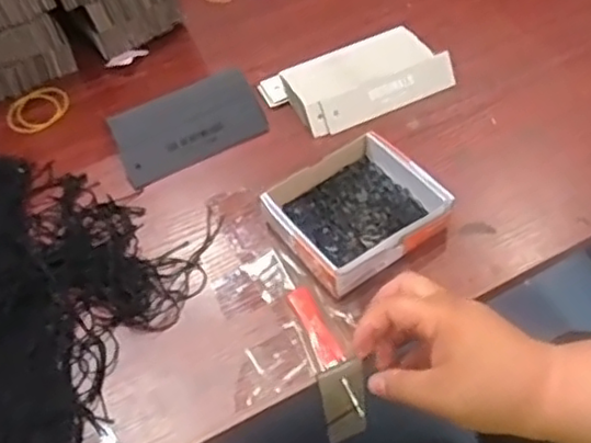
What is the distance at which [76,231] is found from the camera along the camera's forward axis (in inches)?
22.64

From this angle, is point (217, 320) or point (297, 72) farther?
point (297, 72)

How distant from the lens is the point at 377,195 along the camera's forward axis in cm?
56.9

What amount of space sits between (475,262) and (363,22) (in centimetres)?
29.2

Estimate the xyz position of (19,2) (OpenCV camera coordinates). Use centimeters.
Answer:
(-24.1, -19.1, 63.0)

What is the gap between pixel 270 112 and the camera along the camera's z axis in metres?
0.65

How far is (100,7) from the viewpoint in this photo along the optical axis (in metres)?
0.67

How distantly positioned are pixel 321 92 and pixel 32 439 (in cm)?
35.0

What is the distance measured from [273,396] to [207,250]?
5.23 inches

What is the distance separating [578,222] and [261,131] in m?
0.28

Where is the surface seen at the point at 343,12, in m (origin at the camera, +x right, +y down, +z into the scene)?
(0.049, -0.211, 0.718)

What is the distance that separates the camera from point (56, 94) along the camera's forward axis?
688 mm

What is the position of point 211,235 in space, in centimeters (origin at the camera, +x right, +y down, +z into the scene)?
(-6.7, 1.1, 56.8)

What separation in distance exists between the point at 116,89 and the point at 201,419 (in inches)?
13.91

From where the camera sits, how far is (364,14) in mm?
709

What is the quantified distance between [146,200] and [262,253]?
11.6cm

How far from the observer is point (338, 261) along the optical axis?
0.53 metres

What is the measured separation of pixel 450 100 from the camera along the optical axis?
25.10 inches

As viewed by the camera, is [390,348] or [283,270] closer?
[390,348]

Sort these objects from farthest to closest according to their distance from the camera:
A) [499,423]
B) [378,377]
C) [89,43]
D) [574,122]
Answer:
[89,43]
[574,122]
[378,377]
[499,423]

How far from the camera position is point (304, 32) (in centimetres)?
71.1

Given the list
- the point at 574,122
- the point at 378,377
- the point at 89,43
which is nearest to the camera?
the point at 378,377

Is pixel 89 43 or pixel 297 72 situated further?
pixel 89 43
